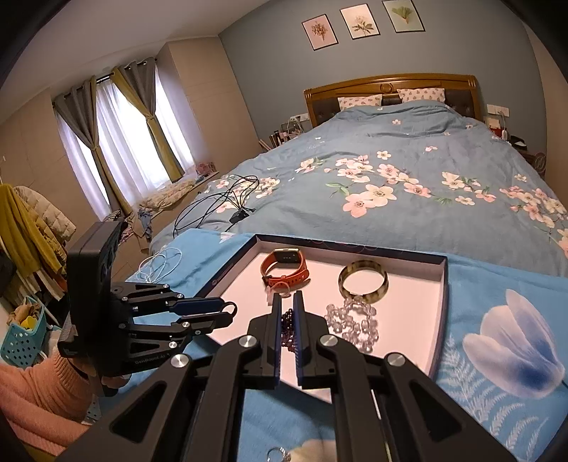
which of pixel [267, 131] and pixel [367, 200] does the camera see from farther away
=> pixel [267, 131]
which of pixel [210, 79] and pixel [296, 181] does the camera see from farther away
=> pixel [210, 79]
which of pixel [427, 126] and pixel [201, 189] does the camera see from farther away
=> pixel [201, 189]
